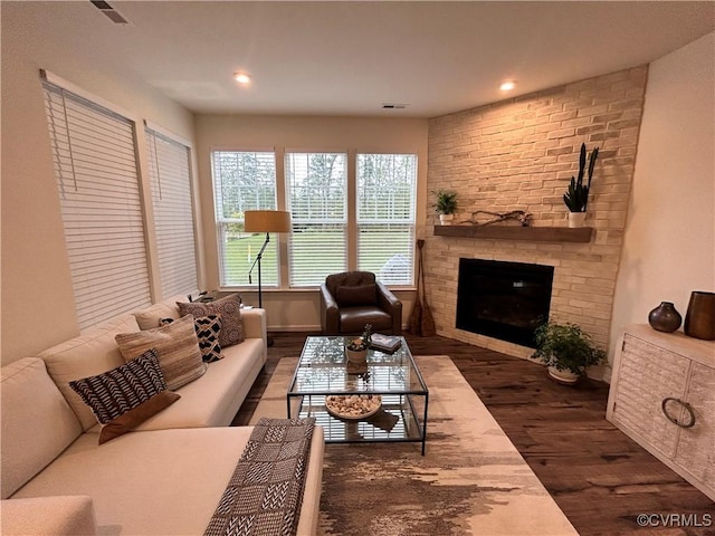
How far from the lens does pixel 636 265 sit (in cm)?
255

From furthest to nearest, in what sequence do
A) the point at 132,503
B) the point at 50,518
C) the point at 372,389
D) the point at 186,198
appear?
1. the point at 186,198
2. the point at 372,389
3. the point at 132,503
4. the point at 50,518

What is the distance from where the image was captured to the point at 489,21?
185 cm

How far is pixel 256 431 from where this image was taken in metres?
1.51

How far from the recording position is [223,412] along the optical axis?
73.0 inches

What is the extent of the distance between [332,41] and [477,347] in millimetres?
3294

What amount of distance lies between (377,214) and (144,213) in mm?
2524

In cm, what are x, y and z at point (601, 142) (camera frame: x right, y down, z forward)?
(215, -111, 268)

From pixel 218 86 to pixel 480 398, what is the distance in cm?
362

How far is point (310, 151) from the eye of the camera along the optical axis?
379 centimetres

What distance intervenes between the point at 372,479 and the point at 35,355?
6.46 ft

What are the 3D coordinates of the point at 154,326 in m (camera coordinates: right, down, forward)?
(-1.43, 0.41, 2.16)

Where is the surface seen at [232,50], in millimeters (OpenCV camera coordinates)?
(-891, -1555, 2184)

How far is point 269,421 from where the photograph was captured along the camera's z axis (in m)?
1.61

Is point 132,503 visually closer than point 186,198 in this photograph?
Yes

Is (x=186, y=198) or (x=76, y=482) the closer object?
(x=76, y=482)

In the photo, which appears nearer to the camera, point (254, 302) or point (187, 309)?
point (187, 309)

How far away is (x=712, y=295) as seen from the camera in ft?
6.10

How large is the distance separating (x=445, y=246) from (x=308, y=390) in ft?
8.45

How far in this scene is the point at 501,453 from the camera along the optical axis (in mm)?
1935

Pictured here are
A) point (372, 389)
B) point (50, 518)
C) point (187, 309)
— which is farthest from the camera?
point (187, 309)

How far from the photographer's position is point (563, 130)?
113 inches

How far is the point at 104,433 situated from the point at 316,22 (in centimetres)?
253
